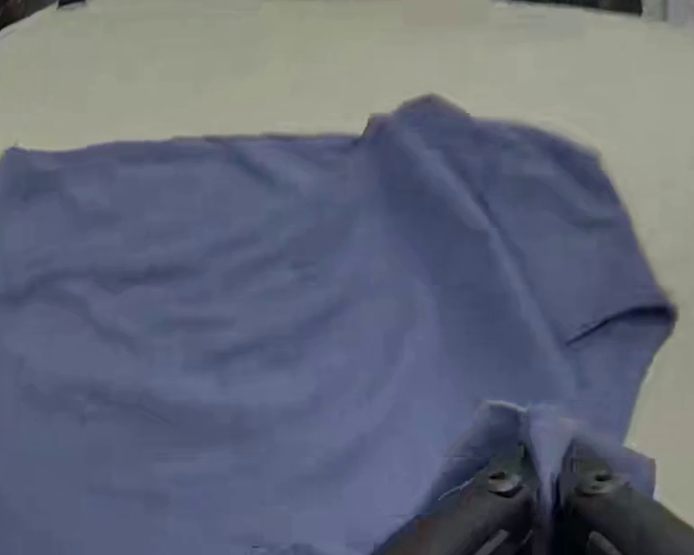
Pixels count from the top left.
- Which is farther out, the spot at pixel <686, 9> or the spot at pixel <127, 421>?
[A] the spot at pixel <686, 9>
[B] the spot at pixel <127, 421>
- [A]
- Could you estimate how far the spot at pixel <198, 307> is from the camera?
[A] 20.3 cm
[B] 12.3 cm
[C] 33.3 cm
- [C]
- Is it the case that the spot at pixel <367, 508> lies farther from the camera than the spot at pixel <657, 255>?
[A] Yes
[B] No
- [B]
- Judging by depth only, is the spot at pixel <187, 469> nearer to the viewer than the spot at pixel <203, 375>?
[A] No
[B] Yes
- [B]
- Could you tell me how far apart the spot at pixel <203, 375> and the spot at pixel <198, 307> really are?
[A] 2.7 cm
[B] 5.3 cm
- [B]
